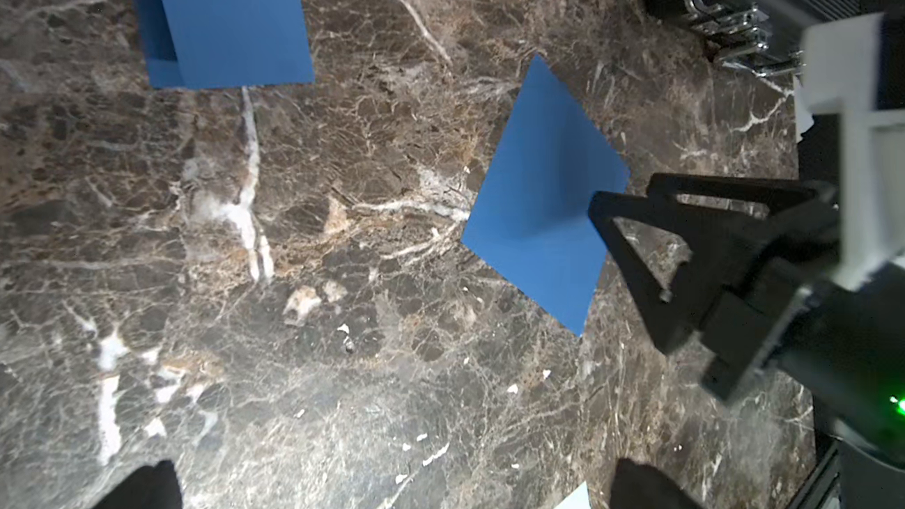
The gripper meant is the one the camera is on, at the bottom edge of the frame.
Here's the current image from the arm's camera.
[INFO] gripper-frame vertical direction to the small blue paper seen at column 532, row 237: down
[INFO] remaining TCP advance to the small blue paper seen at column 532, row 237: 17.6 cm
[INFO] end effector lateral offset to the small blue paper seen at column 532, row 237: 7.8 cm right
